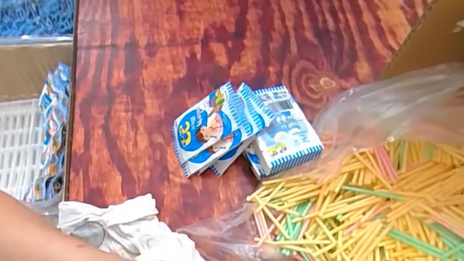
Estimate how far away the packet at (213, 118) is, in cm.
44.3
